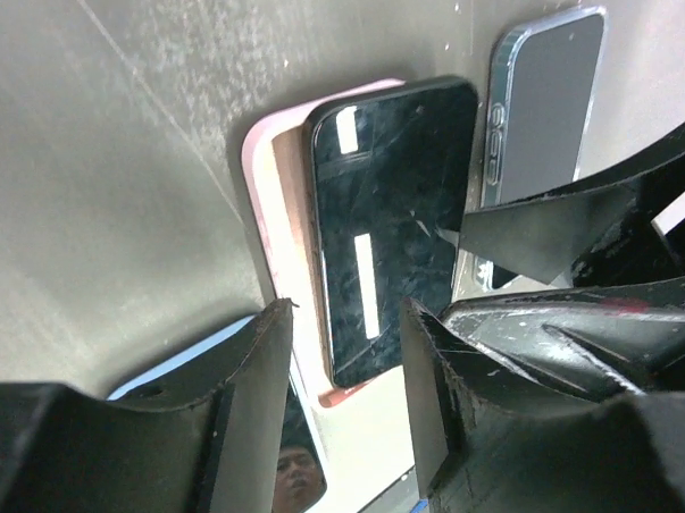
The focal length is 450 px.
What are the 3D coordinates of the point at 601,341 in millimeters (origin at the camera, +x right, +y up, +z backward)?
(90, -29, -153)

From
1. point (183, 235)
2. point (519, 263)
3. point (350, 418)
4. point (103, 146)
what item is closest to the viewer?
point (103, 146)

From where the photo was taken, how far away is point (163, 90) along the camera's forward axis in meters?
0.127

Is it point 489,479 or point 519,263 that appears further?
point 519,263

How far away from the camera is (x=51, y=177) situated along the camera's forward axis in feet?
0.395

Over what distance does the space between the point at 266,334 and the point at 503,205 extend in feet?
0.438

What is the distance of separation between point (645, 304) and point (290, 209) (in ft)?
0.405

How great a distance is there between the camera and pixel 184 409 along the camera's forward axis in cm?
5.7

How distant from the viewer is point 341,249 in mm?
173

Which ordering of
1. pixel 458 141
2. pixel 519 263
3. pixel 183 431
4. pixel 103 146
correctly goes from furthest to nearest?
1. pixel 519 263
2. pixel 458 141
3. pixel 103 146
4. pixel 183 431

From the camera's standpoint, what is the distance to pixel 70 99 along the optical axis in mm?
115

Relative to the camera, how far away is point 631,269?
196 mm

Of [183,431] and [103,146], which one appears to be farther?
[103,146]

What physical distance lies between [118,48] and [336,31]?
70mm

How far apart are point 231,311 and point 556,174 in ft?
0.644

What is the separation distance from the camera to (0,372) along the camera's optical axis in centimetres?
13.6

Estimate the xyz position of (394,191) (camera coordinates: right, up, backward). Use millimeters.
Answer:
(20, 25, -170)

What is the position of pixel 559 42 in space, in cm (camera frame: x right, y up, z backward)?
(10.1, 9.9, -20.3)

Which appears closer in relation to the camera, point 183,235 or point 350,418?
point 183,235

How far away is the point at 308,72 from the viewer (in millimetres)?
150

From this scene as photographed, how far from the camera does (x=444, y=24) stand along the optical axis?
174 millimetres

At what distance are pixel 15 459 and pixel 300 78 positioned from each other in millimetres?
140

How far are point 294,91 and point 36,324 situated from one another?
111mm
